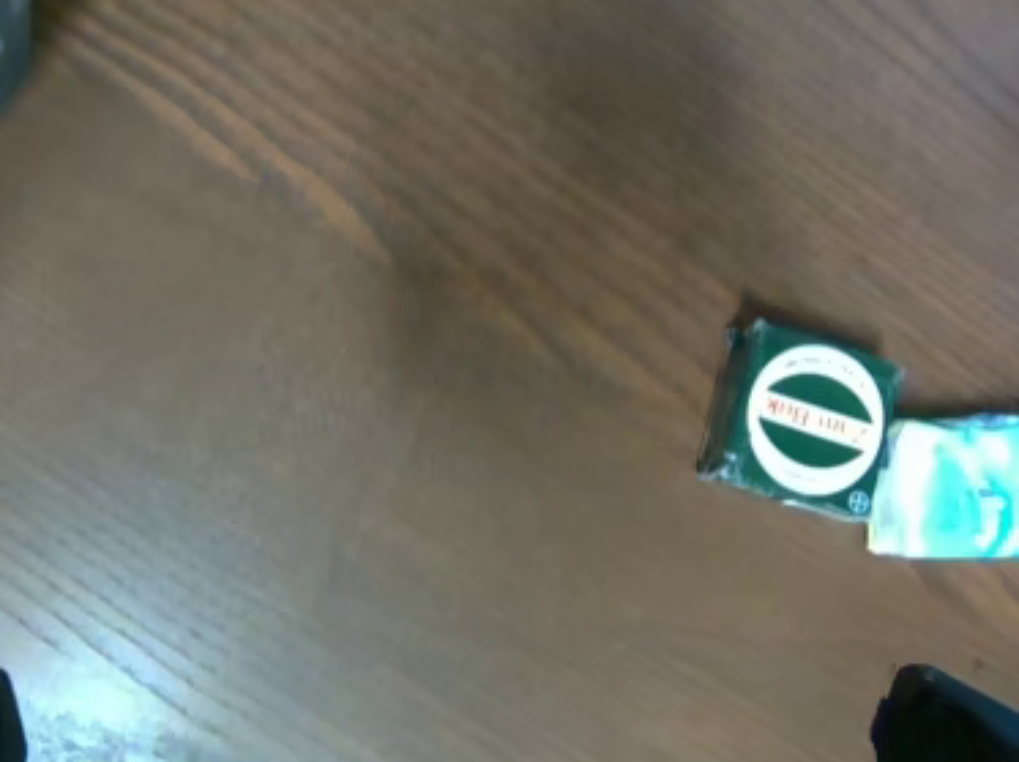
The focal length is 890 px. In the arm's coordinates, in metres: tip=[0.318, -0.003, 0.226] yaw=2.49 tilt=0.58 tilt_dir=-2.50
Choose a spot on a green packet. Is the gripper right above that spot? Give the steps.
Green packet: pixel (801, 408)
Going straight down, the gripper lands at: (324, 561)
Gap right in the image ≈ 0.175 m
Gap up in the image ≈ 0.058 m
Image right, in the arm's axes = (cos(yaw), sin(yaw)) = (cos(2.49), sin(2.49)) = (-0.795, 0.606)
Image up, in the arm's axes = (-sin(yaw), cos(yaw)) = (-0.606, -0.795)
Move = gap right * image right + gap up * image up = 0.175 * (-0.795, 0.606) + 0.058 * (-0.606, -0.795) = (-0.174, 0.060) m
Target = tip + move = (0.318, -0.003) + (-0.174, 0.060) = (0.144, 0.057) m
Distance to move = sqrt((-0.174)^2 + 0.060^2) = 0.184 m
Lined up (within 0.02 m)? 0.184 >= 0.02, so no
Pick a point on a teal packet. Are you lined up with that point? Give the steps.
Teal packet: pixel (971, 501)
Going straight down, the gripper lands at: (324, 561)
Gap right in the image ≈ 0.239 m
Gap up in the image ≈ 0.024 m
Image right, in the arm's axes = (cos(yaw), sin(yaw)) = (cos(2.49), sin(2.49)) = (-0.795, 0.606)
Image up, in the arm's axes = (-sin(yaw), cos(yaw)) = (-0.606, -0.795)
Move = gap right * image right + gap up * image up = 0.239 * (-0.795, 0.606) + 0.024 * (-0.606, -0.795) = (-0.205, 0.126) m
Target = tip + move = (0.318, -0.003) + (-0.205, 0.126) = (0.113, 0.123) m
Distance to move = sqrt((-0.205)^2 + 0.126^2) = 0.241 m
Lined up (within 0.02 m)? 0.241 >= 0.02, so no
